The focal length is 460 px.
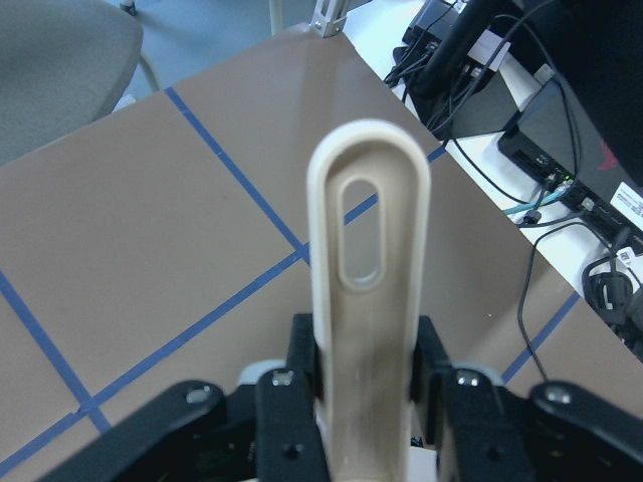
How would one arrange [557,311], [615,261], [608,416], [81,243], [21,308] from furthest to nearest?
[615,261] → [557,311] → [81,243] → [21,308] → [608,416]

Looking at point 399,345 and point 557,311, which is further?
point 557,311

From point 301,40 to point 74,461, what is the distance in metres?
0.602

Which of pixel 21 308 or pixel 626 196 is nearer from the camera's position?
pixel 21 308

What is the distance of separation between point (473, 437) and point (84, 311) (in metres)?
0.414

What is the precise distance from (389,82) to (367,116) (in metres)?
0.115

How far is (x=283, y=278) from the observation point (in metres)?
0.478

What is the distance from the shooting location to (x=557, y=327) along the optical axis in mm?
538

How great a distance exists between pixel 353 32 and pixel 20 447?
25.03 inches

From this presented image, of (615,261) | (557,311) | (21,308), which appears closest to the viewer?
(21,308)

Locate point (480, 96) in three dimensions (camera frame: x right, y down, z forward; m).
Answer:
(0.234, -0.216, 0.702)

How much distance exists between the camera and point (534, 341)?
1.718 ft

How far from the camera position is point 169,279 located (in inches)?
17.69

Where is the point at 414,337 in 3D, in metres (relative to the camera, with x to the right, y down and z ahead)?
(0.027, 0.030, 0.142)

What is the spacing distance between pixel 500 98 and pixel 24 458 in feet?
2.381

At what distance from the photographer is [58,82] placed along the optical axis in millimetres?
794

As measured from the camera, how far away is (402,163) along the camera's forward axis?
127 millimetres

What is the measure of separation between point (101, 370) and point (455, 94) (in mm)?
563

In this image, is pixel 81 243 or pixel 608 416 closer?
pixel 608 416

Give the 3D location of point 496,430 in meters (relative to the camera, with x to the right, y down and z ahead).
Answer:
(0.032, 0.036, 0.088)

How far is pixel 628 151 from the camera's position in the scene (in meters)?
0.523

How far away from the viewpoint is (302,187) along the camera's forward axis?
523 millimetres

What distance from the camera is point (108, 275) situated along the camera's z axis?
1.436ft
